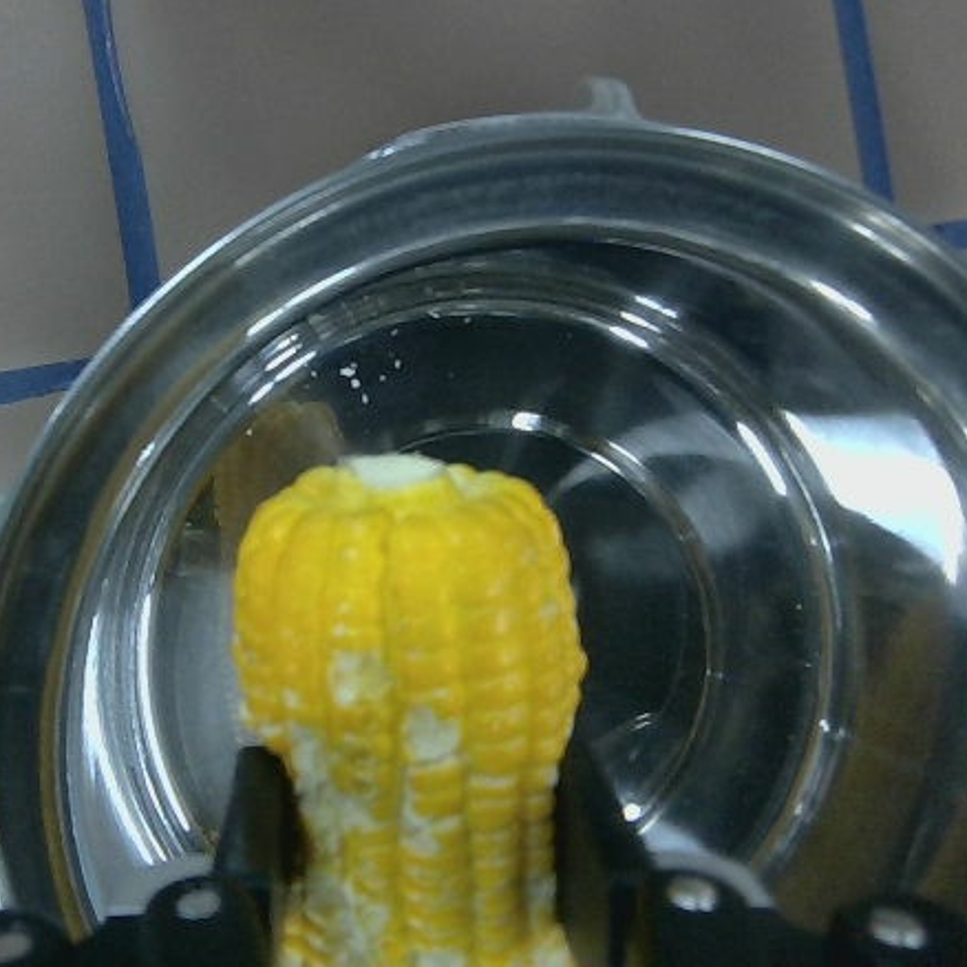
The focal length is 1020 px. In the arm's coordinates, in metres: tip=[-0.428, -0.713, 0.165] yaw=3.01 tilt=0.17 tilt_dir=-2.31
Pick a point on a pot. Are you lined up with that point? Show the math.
Pot: at (38, 617)
Going straight down, the gripper lands at: (412, 808)
Gap right in the image ≈ -0.064 m
Gap up in the image ≈ 0.027 m
Image right, in the arm's axes = (cos(yaw), sin(yaw)) = (cos(3.01), sin(3.01)) = (-0.991, 0.131)
Image up, in the arm's axes = (-sin(yaw), cos(yaw)) = (-0.131, -0.991)
Move = gap right × image right + gap up × image up = -0.064 × (-0.991, 0.131) + 0.027 × (-0.131, -0.991) = (0.060, -0.035) m
Goal = tip + move = (-0.428, -0.713) + (0.060, -0.035) = (-0.368, -0.748) m
Distance to move = √(0.060² + (-0.035)²) = 0.069 m
Lined up (within 0.02 m)? 0.069 ≥ 0.02, so no
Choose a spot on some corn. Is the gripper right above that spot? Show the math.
Corn: at (405, 678)
Going straight down, the gripper lands at: (412, 808)
Gap right in the image ≈ -0.003 m
Gap up in the image ≈ 0.024 m
Image right, in the arm's axes = (cos(yaw), sin(yaw)) = (cos(3.01), sin(3.01)) = (-0.991, 0.131)
Image up, in the arm's axes = (-sin(yaw), cos(yaw)) = (-0.131, -0.991)
Move = gap right × image right + gap up × image up = -0.003 × (-0.991, 0.131) + 0.024 × (-0.131, -0.991) = (0.000, -0.024) m
Goal = tip + move = (-0.428, -0.713) + (0.000, -0.024) = (-0.428, -0.737) m
Distance to move = √(0.000² + (-0.024)²) = 0.024 m
Lined up (within 0.02 m)? 0.024 ≥ 0.02, so no
